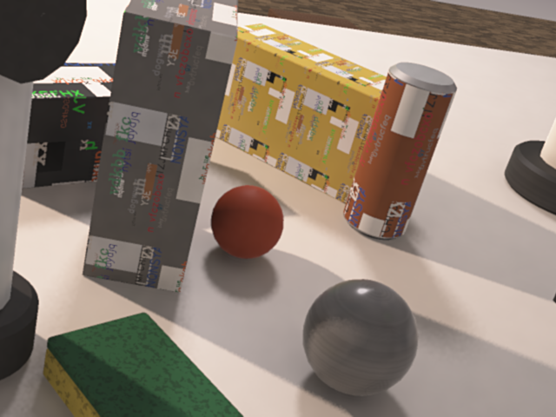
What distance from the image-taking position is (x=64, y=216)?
0.557 metres

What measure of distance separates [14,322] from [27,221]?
0.520 ft

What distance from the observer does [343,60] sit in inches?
28.20

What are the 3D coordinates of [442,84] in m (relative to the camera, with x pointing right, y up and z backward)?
(0.120, 0.090, -0.586)

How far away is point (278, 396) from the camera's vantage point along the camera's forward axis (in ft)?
1.464

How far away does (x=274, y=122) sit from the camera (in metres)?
0.702

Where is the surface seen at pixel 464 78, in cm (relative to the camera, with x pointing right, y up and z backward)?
(26.6, 18.5, -114.5)

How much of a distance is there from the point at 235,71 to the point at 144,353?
358mm

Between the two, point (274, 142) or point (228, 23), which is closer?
point (228, 23)

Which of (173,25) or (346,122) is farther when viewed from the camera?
(346,122)

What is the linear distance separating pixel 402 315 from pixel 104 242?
0.610 ft

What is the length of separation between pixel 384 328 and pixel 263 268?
15.0 cm

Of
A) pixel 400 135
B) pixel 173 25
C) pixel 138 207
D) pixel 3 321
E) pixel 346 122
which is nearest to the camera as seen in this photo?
pixel 3 321

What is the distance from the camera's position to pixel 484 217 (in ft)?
2.400

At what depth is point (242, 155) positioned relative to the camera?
28.40 inches

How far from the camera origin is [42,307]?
18.28 inches

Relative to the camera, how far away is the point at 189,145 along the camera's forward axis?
18.20 inches
